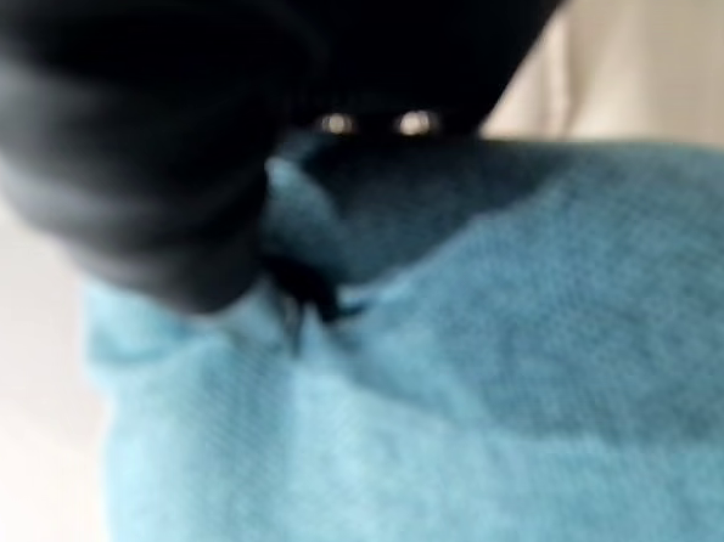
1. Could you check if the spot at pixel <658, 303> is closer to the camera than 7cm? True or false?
False
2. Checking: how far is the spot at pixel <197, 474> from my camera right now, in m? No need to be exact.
0.10m
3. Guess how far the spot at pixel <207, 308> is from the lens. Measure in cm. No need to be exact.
8cm
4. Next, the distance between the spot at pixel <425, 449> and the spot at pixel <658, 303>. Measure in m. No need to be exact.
0.06m
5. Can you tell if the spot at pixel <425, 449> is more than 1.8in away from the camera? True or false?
True
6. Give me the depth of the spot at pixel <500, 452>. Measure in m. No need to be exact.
0.09m
